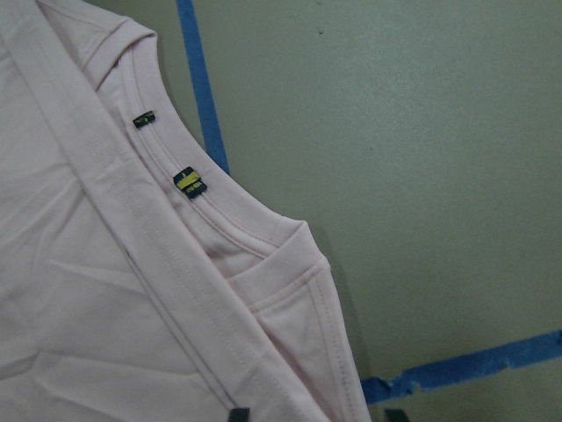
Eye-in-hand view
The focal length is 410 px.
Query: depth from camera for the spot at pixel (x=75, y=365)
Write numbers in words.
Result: Nineteen centimetres
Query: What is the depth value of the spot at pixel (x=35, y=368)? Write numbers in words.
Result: Twenty centimetres
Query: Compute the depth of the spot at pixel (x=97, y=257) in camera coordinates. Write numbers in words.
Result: Twenty-one centimetres
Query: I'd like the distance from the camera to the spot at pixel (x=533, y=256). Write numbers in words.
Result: Eighteen centimetres
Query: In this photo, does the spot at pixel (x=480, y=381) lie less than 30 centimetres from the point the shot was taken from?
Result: Yes
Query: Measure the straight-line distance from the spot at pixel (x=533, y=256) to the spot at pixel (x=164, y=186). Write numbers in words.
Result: Eighteen centimetres
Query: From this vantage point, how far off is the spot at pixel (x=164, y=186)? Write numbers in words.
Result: Twenty-two centimetres
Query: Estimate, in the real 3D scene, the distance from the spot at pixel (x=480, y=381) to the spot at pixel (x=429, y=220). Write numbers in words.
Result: Seven centimetres
